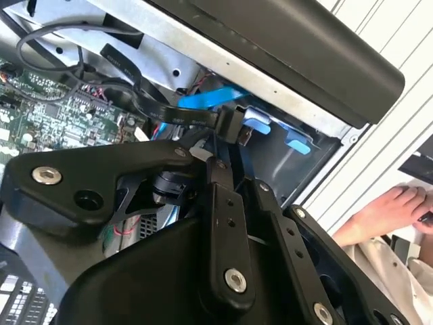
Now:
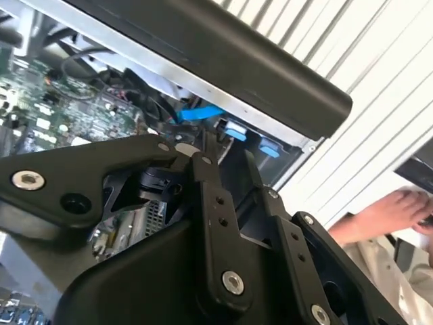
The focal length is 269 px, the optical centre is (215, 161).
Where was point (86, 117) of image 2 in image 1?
[57, 123]
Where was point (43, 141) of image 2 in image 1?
[2, 154]
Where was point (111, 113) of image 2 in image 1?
[88, 116]
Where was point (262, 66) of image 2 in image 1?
[300, 26]
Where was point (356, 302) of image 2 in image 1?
on the gripper
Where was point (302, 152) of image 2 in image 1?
[341, 145]
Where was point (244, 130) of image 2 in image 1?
[267, 120]
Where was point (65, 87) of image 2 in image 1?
[28, 87]
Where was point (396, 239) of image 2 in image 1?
[390, 236]
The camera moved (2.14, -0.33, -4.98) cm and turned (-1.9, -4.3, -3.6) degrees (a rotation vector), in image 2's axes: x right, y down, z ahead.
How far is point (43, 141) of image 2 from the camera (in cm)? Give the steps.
Match in image 1: (2, 154)
Lens distortion: small
Corrected for the turn = (2, 154) rotated by (1.9, 4.3, 3.6) degrees = (34, 134)
Parallax in x = 34 − 43 = -9 px, too small to triangulate
Depth ≈ 34.2 cm
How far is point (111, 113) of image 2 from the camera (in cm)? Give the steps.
Match in image 1: (88, 116)
Lens distortion: small
Corrected for the turn = (88, 116) rotated by (1.9, 4.3, 3.6) degrees = (114, 101)
Parallax in y = 101 − 113 = -12 px
Pixels from centre = 101 − 161 = -60 px
Depth = (focal length × move down − pixels from centre × move ahead) / parallax = (269 × (-0.33) − (-60) × (-4.98)) / (-12) = (-88.77 − 298.8) / (-12) = -387.57 / (-12) = 32.3 cm
